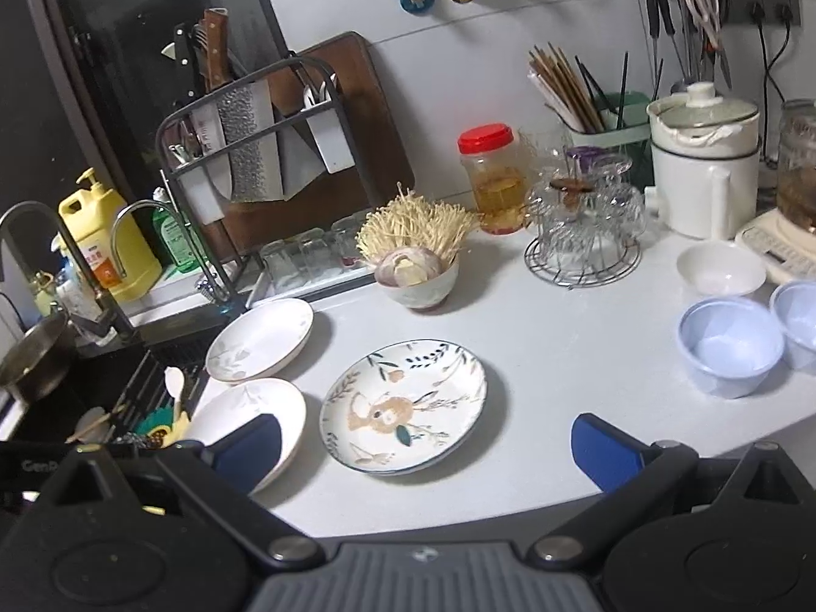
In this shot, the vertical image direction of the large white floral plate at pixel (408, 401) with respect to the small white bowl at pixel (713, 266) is down.
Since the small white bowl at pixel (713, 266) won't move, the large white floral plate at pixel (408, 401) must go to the right in the image to meet it.
